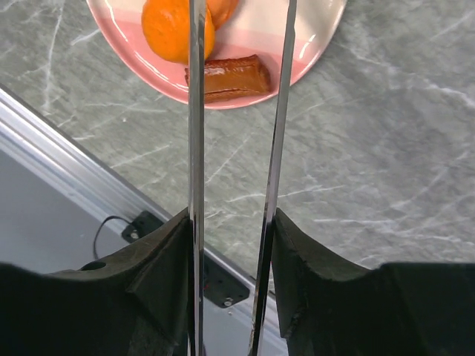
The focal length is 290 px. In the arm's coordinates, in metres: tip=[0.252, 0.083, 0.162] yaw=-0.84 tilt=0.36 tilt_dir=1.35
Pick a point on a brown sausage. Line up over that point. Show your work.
Brown sausage: at (233, 78)
Spot straight below the gripper: (273, 108)
Offset right in the picture ≈ -0.032 m
Offset up in the picture ≈ 0.032 m
Picture right, in the arm's axes = (cos(yaw), sin(yaw)) = (cos(-0.84), sin(-0.84)) = (0.667, -0.745)
Picture up, in the arm's axes = (-sin(yaw), cos(yaw)) = (0.745, 0.667)
Move = offset right × picture right + offset up × picture up = -0.032 × (0.667, -0.745) + 0.032 × (0.745, 0.667) = (0.002, 0.045) m
New position = tip + move = (0.252, 0.083) + (0.002, 0.045) = (0.254, 0.128) m
Length of the move = √(0.002² + 0.045²) = 0.045 m
Lined up before the move (within 0.02 m)? 0.045 ≥ 0.02, so no
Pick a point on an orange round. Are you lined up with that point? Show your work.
Orange round: at (165, 18)
Spot straight below the gripper: (273, 108)
Offset right in the picture ≈ -0.075 m
Offset up in the picture ≈ 0.078 m
Picture right, in the arm's axes = (cos(yaw), sin(yaw)) = (cos(-0.84), sin(-0.84)) = (0.667, -0.745)
Picture up, in the arm's axes = (-sin(yaw), cos(yaw)) = (0.745, 0.667)
Move = offset right × picture right + offset up × picture up = -0.075 × (0.667, -0.745) + 0.078 × (0.745, 0.667) = (0.008, 0.108) m
New position = tip + move = (0.252, 0.083) + (0.008, 0.108) = (0.260, 0.191) m
Length of the move = √(0.008² + 0.108²) = 0.108 m
Lined up (within 0.02 m)? 0.108 ≥ 0.02, so no
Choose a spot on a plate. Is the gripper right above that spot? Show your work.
Plate: at (254, 31)
Spot straight below the gripper: (273, 108)
Offset right in the picture ≈ -0.016 m
Offset up in the picture ≈ 0.066 m
Picture right, in the arm's axes = (cos(yaw), sin(yaw)) = (cos(-0.84), sin(-0.84)) = (0.667, -0.745)
Picture up, in the arm's axes = (-sin(yaw), cos(yaw)) = (0.745, 0.667)
Move = offset right × picture right + offset up × picture up = -0.016 × (0.667, -0.745) + 0.066 × (0.745, 0.667) = (0.038, 0.056) m
New position = tip + move = (0.252, 0.083) + (0.038, 0.056) = (0.290, 0.139) m
Length of the move = √(0.038² + 0.056²) = 0.068 m
Lined up (within 0.02 m)? 0.068 ≥ 0.02, so no
